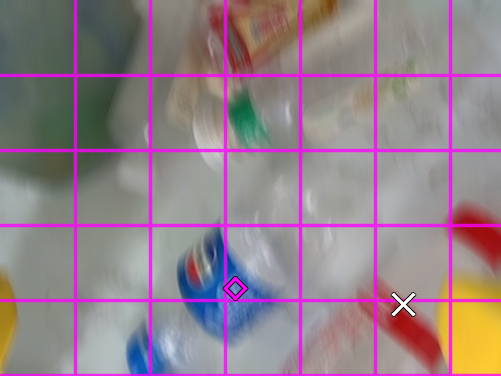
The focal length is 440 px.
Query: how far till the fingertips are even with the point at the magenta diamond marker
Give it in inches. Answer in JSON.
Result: {"estimate_in": 4.5}
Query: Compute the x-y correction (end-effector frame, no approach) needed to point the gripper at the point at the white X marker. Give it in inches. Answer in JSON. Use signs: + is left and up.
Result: {"left_in": -3.3, "up_in": -3.7}
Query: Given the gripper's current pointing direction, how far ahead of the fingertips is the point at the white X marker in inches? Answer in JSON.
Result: {"estimate_in": 3.4}
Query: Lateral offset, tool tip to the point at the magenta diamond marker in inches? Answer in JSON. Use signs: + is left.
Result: {"left_in": -0.2}
